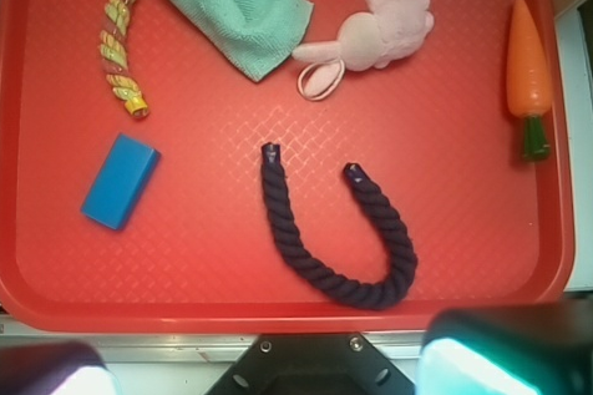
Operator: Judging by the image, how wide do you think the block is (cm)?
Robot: 3.1
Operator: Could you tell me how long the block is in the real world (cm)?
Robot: 6.2
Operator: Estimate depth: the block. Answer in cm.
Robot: 27.3
